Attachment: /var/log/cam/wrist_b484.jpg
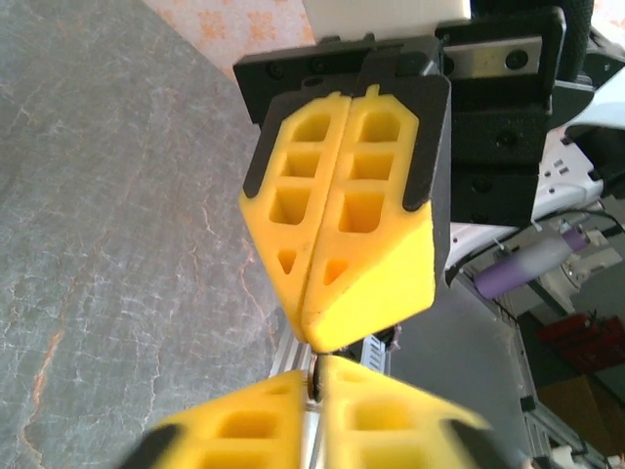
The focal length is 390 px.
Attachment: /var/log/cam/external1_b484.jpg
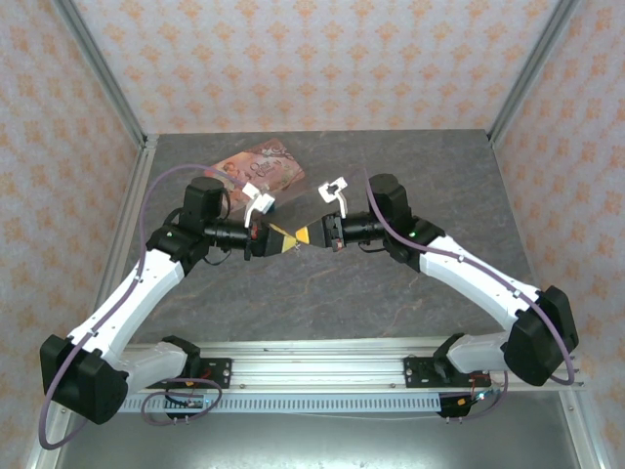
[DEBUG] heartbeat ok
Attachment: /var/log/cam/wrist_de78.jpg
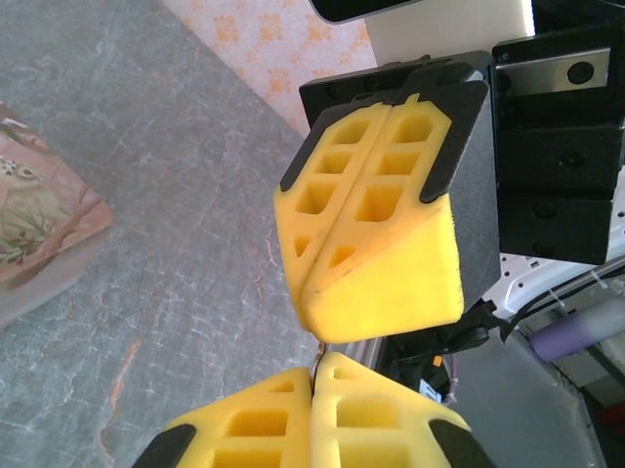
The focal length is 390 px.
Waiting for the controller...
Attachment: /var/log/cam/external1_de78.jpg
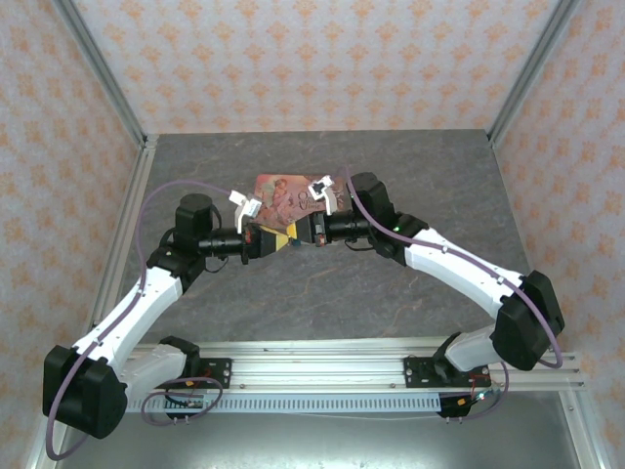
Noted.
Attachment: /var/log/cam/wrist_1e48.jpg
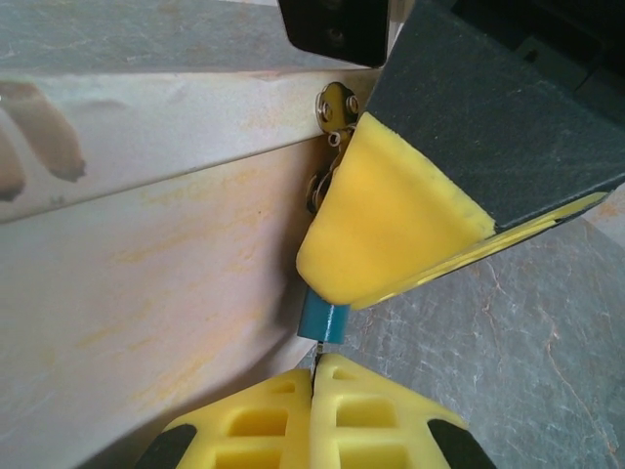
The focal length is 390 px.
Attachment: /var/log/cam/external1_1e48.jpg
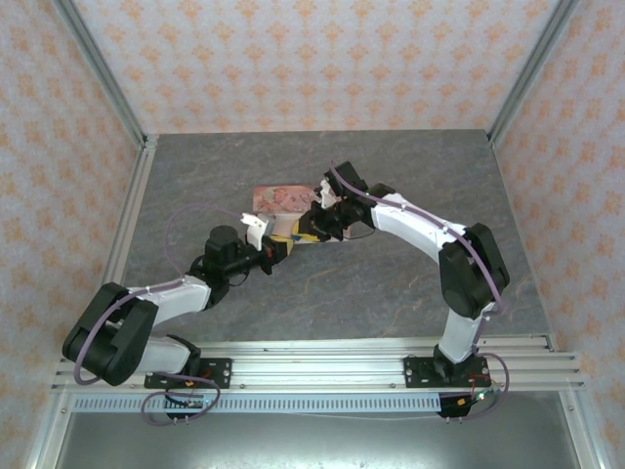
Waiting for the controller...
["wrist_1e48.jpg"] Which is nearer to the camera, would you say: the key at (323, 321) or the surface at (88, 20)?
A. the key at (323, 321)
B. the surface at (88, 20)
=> A. the key at (323, 321)
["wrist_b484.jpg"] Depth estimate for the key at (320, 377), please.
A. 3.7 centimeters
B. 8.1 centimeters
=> B. 8.1 centimeters
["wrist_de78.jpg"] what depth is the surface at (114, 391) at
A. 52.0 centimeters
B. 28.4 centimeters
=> B. 28.4 centimeters
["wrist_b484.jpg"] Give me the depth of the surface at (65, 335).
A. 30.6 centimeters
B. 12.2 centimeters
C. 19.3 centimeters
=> A. 30.6 centimeters
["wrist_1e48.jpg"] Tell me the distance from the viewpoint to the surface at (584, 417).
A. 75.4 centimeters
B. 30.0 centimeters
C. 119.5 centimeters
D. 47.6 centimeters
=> B. 30.0 centimeters
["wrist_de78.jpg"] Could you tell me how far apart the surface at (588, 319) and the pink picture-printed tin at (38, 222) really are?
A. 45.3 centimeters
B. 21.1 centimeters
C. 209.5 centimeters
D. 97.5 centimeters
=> D. 97.5 centimeters
